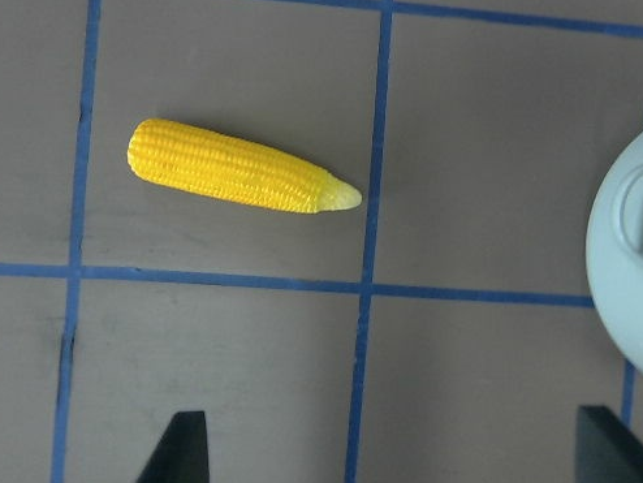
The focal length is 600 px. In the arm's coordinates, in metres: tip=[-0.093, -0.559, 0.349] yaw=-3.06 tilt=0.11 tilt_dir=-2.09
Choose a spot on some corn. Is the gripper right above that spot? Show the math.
Corn: pixel (175, 155)
Spot straight below the gripper: (329, 267)
Offset right in the image: about -0.118 m
Offset up in the image: about 0.093 m
Image right, in the arm's axes = (cos(yaw), sin(yaw)) = (cos(-3.06), sin(-3.06)) = (-0.997, -0.082)
Image up, in the arm's axes = (-sin(yaw), cos(yaw)) = (0.082, -0.997)
Move = offset right * image right + offset up * image up = -0.118 * (-0.997, -0.082) + 0.093 * (0.082, -0.997) = (0.125, -0.083) m
New position = tip + move = (-0.093, -0.559) + (0.125, -0.083) = (0.032, -0.642) m
Distance to move = sqrt(0.125^2 + (-0.083)^2) = 0.150 m
Lined up (within 0.02 m)? 0.150 >= 0.02, so no
